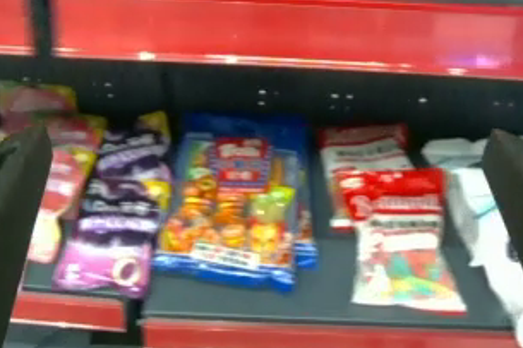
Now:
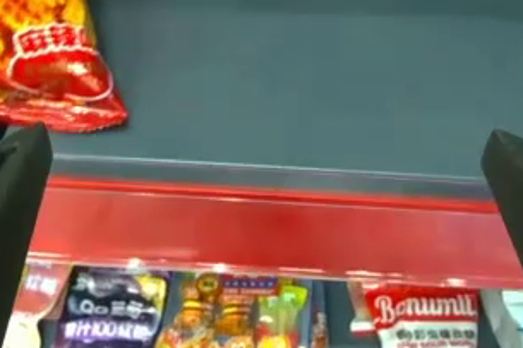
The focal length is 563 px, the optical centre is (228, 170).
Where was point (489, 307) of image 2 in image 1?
[453, 203]
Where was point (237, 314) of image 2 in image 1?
[232, 208]
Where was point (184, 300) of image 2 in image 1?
[185, 197]
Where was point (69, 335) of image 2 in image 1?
[84, 227]
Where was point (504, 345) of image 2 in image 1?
[465, 237]
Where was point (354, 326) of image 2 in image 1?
[333, 223]
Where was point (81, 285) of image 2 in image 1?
[94, 190]
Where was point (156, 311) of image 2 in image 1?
[161, 209]
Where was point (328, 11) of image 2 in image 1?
out of view
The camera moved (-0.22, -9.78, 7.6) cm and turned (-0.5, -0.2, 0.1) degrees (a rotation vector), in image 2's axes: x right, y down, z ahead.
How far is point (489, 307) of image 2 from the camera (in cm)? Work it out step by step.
In image 1: (453, 203)
Lens distortion: small
Corrected for the turn = (453, 203) rotated by (0.5, 0.2, -0.1) degrees = (455, 198)
Parallax in y = 198 - 307 = -109 px
Pixels from centre = 198 - 170 = 28 px
Depth = (focal length * move down - pixels from centre * move ahead) / parallax = (563 * (-9.78) - 28 * 7.6) / (-109) = (-5506.14 - 212.8) / (-109) = -5718.94 / (-109) = 52.5 cm
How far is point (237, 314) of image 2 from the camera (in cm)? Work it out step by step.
In image 1: (232, 208)
Lens distortion: small
Corrected for the turn = (232, 208) rotated by (0.5, 0.2, -0.1) degrees = (234, 203)
Parallax in y = 203 - 314 = -111 px
Pixels from centre = 203 - 170 = 33 px
Depth = (focal length * move down - pixels from centre * move ahead) / parallax = (563 * (-9.78) - 33 * 7.6) / (-111) = (-5506.14 - 250.8) / (-111) = -5756.94 / (-111) = 51.9 cm
